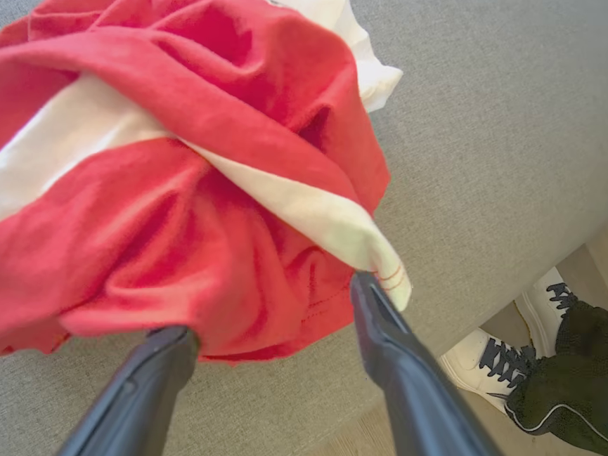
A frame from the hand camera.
Ranking pixel (597, 416) and the grey upholstered seat @ (531, 114) by distance from the camera, which comes out farther?
Answer: pixel (597, 416)
Relative to pixel (62, 389), how far back does pixel (391, 26) sit, in centimeters? Leave out the unit.
Answer: 13.6
Say whether pixel (319, 440) is located less than 10 centimeters from the camera that shot this. True or false?
Answer: false
Pixel (190, 420) is how far from the camera, in centimeters? Leave out the unit.
Answer: 20.2
